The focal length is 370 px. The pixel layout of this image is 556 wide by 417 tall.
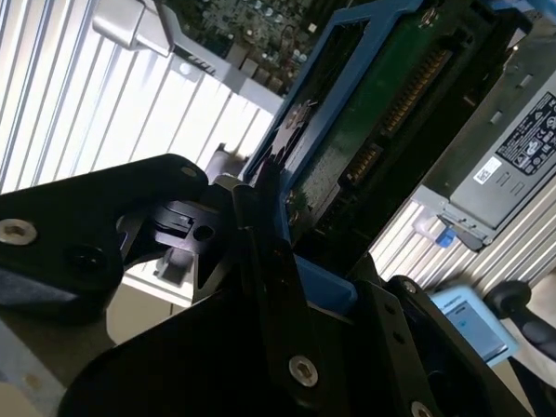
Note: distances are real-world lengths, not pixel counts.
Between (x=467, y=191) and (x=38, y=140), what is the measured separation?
1.721 ft

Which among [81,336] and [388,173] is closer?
[81,336]

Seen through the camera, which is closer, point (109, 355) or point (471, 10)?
point (109, 355)

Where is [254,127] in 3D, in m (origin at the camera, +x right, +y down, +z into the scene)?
(-0.031, -0.106, 0.489)

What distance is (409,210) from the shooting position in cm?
53.9

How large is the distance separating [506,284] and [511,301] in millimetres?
29

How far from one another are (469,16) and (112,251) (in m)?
0.106

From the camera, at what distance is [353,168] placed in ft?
0.370

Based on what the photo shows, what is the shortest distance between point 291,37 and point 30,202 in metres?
0.409

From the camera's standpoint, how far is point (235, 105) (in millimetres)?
476

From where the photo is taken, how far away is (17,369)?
6.1 centimetres

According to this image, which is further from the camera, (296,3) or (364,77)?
(296,3)

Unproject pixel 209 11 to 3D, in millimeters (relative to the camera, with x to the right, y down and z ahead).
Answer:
(-77, -221, 413)

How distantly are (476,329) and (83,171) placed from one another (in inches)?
26.22

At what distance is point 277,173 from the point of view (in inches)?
5.89

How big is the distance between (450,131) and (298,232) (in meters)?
0.054

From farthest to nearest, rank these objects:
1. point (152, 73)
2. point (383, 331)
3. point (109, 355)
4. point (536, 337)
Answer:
point (536, 337)
point (152, 73)
point (383, 331)
point (109, 355)

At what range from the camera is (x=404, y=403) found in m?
0.071

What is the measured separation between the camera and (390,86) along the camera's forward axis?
0.360ft

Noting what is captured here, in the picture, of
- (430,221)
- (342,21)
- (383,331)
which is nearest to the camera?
(383,331)

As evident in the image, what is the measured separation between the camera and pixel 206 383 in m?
0.064

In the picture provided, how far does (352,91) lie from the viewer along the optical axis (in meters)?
0.127

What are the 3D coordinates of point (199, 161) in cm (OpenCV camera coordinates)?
(-10.8, -6.4, 50.8)
